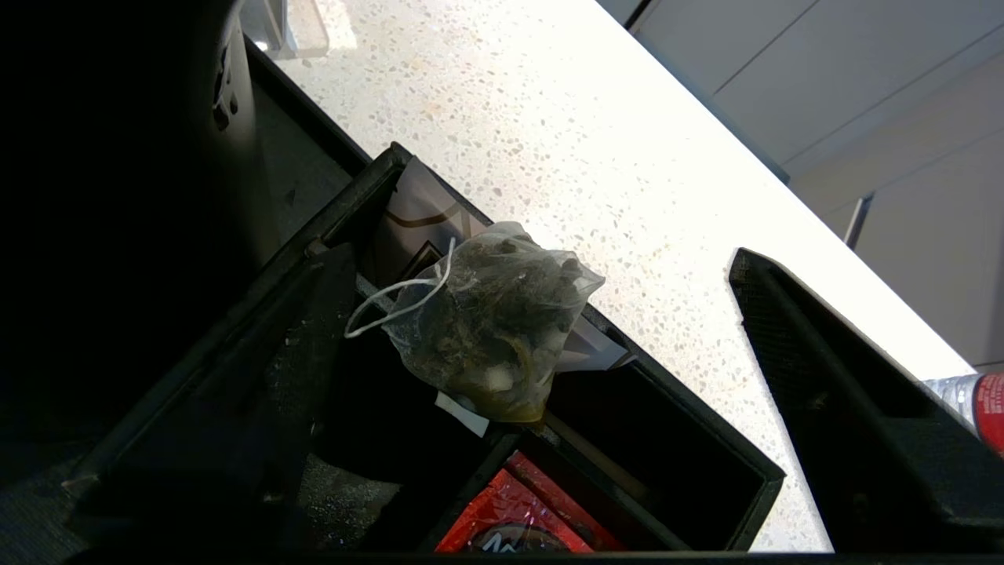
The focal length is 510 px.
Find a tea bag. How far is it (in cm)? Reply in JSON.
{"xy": [490, 322], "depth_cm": 12.6}
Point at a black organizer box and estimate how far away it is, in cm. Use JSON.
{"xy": [758, 481], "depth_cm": 16.6}
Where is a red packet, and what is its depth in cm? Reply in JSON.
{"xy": [509, 521], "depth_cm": 17.3}
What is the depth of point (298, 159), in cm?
24.2
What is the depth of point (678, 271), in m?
0.308
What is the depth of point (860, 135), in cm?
149.4
